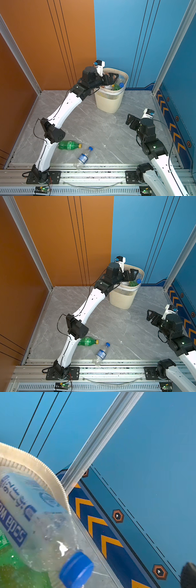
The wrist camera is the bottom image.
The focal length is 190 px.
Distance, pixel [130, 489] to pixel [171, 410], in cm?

The distance is about 25.2 cm.

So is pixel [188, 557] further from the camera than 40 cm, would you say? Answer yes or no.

yes

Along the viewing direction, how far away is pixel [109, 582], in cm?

That's 62.0 cm.

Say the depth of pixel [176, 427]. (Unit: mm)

The camera is 514 mm from pixel [176, 427].

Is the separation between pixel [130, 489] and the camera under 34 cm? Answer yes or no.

no

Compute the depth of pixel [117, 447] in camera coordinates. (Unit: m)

That's 0.624 m.

